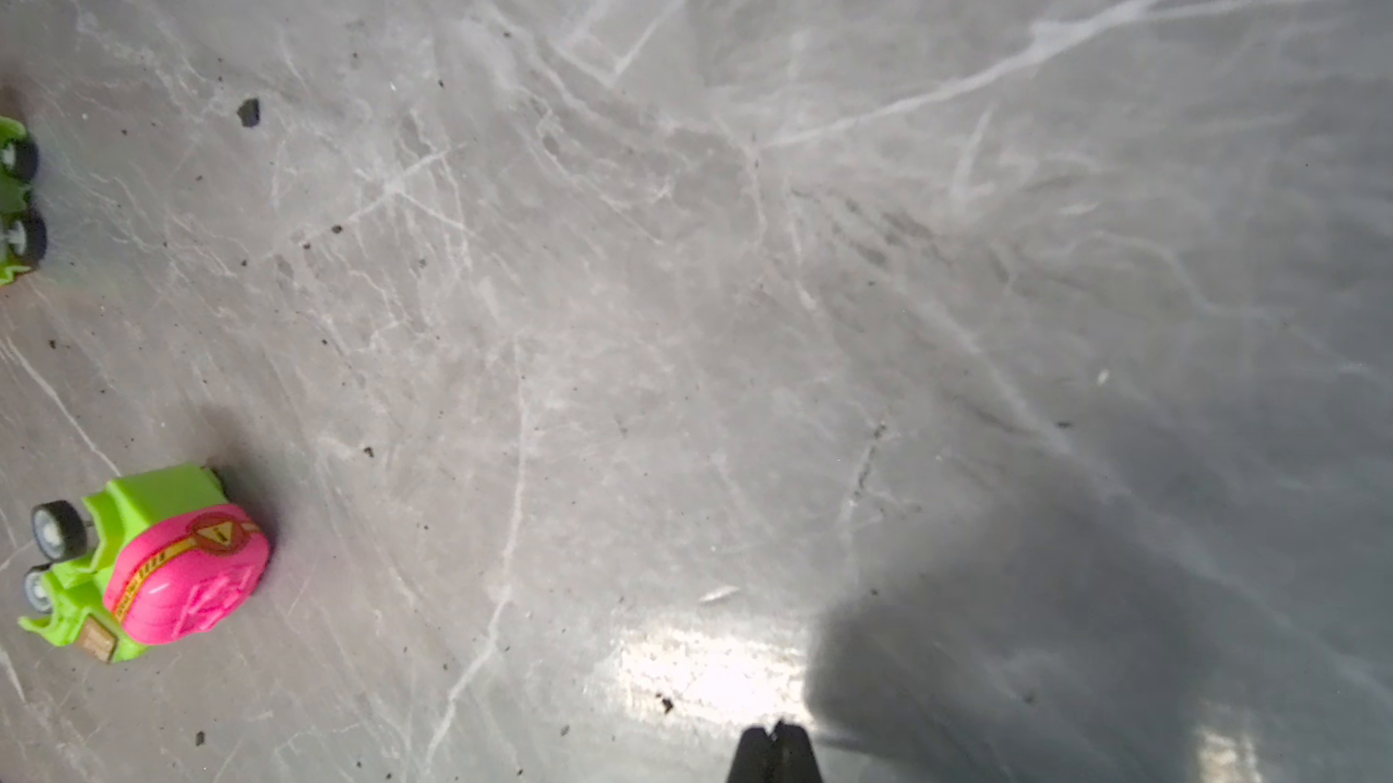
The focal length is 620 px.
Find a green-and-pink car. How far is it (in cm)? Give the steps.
Position in the image: (156, 564)
Endpoints: (109, 482), (165, 643)
Span in the image = sqrt((165 - 109)**2 + (643 - 482)**2) = 170 px
Actual span ~ 3.7 cm
Depth = focal length * actual span / span in the image = 620 * 3.7 / 170 = 13.5 cm
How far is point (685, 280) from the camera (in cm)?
11.2
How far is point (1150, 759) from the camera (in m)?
0.09
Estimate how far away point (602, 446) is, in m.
0.12
